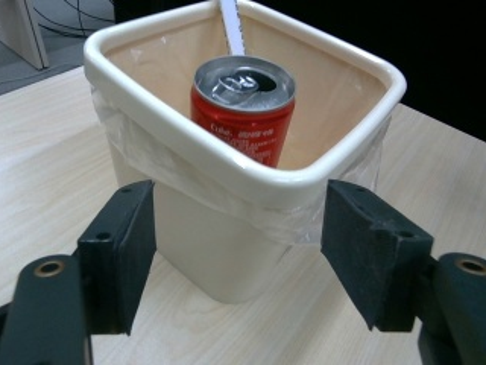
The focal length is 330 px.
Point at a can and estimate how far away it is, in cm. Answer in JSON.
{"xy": [243, 90], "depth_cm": 17.0}
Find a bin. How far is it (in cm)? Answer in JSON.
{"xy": [239, 209], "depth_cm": 15.7}
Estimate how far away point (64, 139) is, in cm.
34.9
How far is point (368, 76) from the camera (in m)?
0.23
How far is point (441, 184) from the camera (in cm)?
37.4
